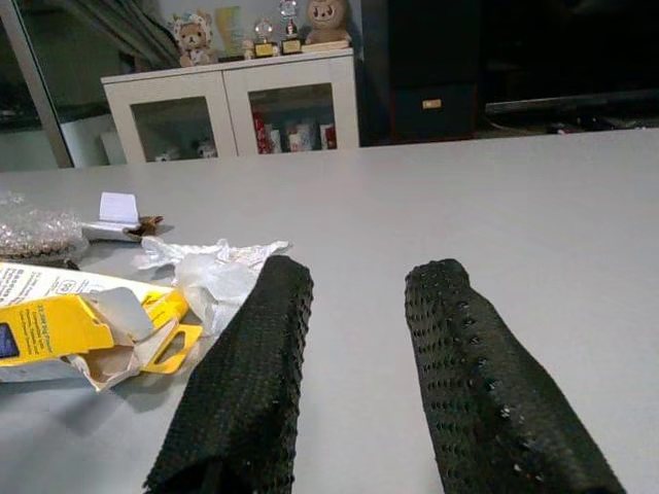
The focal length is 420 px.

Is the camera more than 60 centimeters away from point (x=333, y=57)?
yes
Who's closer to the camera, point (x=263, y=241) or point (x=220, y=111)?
point (x=263, y=241)
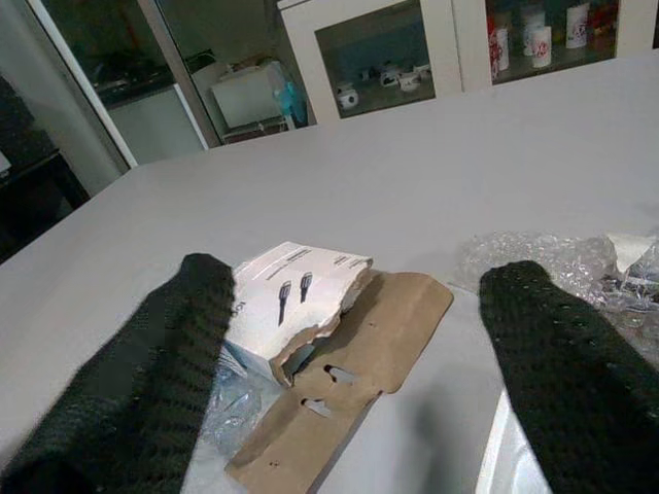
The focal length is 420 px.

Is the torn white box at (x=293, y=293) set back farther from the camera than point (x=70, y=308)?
no
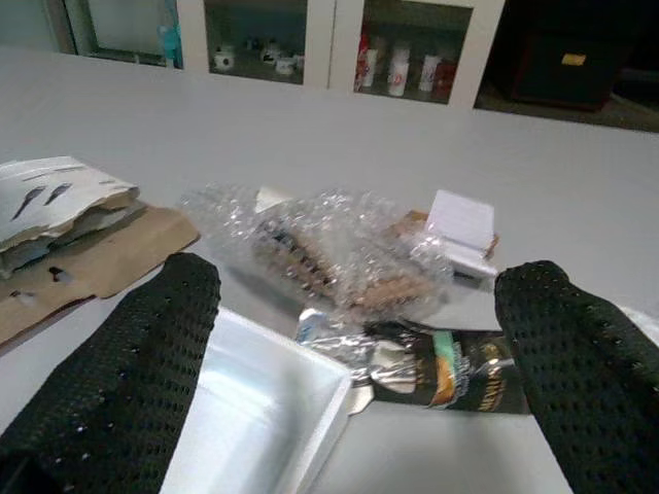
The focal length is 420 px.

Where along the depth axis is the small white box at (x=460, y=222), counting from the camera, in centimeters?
29.6 centimeters
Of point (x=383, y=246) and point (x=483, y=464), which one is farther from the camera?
point (x=383, y=246)
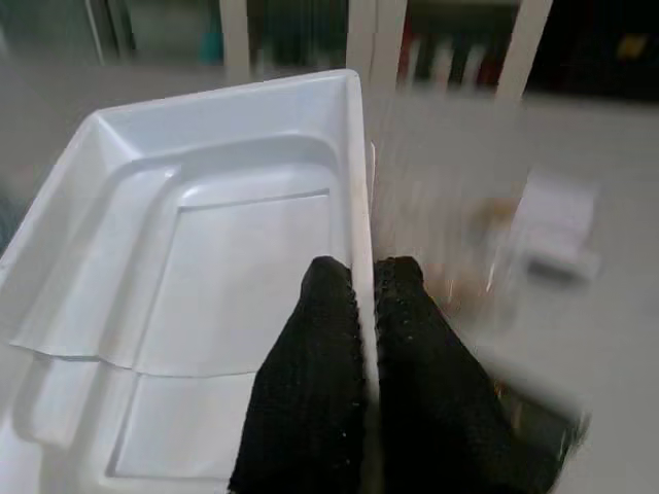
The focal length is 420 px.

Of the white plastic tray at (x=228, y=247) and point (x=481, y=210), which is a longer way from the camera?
point (x=481, y=210)
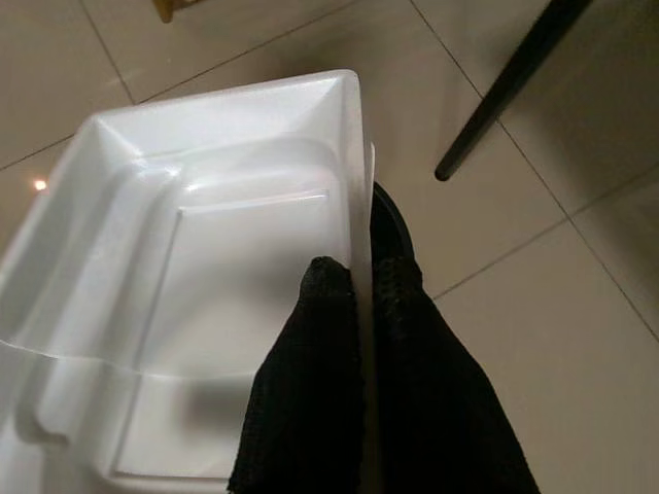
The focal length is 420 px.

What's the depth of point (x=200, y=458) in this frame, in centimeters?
12.0 centimeters
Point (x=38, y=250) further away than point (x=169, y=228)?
no
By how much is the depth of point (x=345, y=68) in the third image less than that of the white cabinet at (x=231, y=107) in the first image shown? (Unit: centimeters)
19.1 centimeters
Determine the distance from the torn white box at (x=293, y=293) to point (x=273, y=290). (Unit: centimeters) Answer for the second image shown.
2.0 centimeters
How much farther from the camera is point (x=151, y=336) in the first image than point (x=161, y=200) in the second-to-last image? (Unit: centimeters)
6.8 centimeters
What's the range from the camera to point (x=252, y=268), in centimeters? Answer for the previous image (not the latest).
15.1 centimeters
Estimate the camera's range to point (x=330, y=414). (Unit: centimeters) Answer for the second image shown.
22.1 centimeters
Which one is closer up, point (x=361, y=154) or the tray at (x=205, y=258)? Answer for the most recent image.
point (x=361, y=154)
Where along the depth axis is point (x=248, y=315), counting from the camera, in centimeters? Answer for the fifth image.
13.7 centimeters
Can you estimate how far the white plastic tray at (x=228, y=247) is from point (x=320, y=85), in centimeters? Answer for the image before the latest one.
6.9 centimeters
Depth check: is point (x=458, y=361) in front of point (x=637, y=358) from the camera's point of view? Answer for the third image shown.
no
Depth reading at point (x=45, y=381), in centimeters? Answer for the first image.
25.7 centimeters
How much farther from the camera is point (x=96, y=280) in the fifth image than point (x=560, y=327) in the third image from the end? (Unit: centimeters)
7.4 centimeters
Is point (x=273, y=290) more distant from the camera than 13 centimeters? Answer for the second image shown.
yes
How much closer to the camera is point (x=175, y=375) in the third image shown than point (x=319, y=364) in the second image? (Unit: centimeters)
17.4 centimeters
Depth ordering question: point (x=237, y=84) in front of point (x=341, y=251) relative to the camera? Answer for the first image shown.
no
